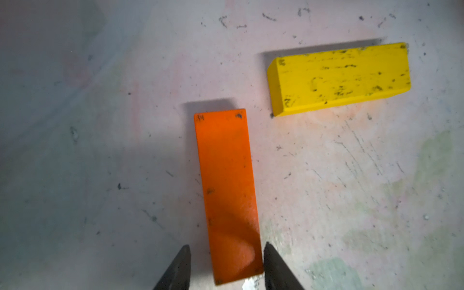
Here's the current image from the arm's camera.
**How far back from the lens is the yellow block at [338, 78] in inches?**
3.7 inches

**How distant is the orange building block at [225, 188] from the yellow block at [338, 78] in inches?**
3.5 inches

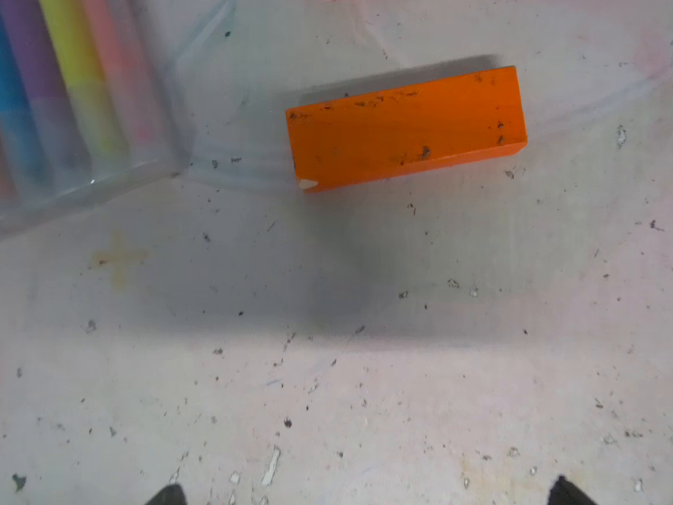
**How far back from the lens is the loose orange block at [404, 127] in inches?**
5.9 inches

